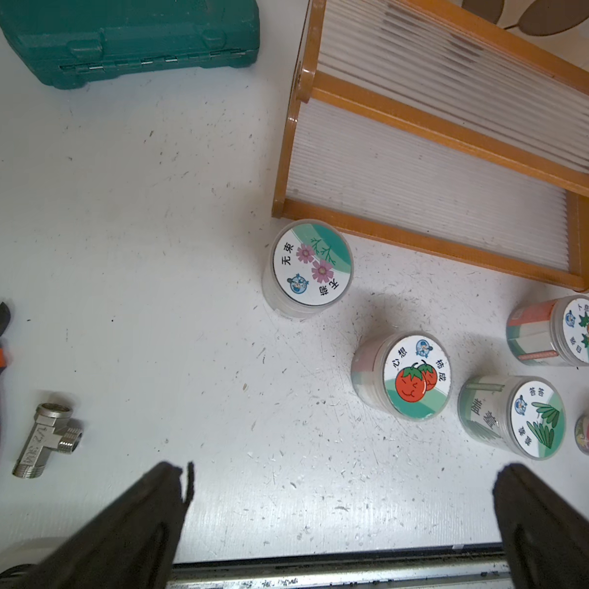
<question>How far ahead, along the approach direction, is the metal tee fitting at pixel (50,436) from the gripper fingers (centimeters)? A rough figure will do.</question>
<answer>The metal tee fitting at pixel (50,436): 14 centimeters.</answer>
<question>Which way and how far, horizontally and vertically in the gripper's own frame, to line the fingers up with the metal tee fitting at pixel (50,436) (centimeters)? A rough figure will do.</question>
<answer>Go 25 centimeters left and 14 centimeters down.</answer>
